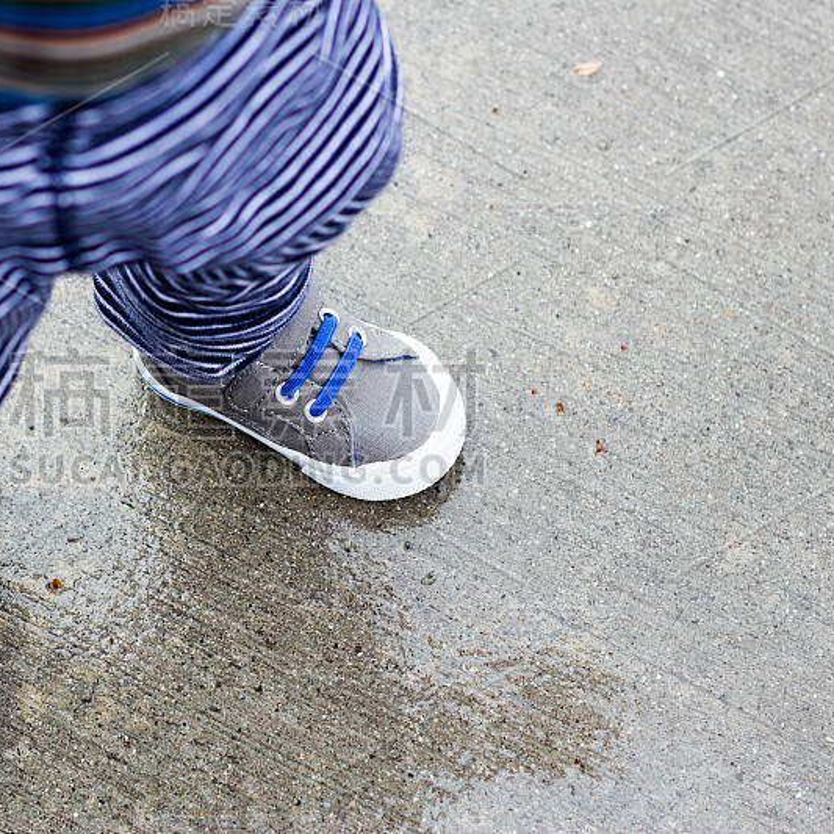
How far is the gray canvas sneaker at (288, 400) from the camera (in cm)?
103.0
